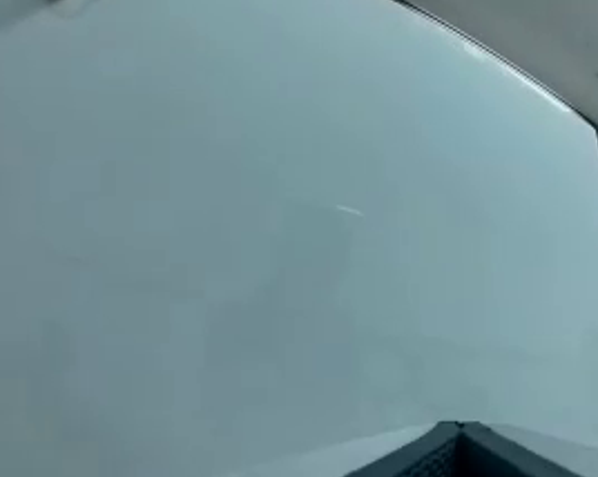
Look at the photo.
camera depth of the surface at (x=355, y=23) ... 18.3 inches
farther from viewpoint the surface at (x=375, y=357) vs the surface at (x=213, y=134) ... the surface at (x=213, y=134)
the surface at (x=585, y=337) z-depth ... 13.8 inches
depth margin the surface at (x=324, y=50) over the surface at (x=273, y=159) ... 2.7 inches
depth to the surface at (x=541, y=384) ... 12.5 inches
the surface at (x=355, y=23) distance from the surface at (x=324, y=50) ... 3.6 inches
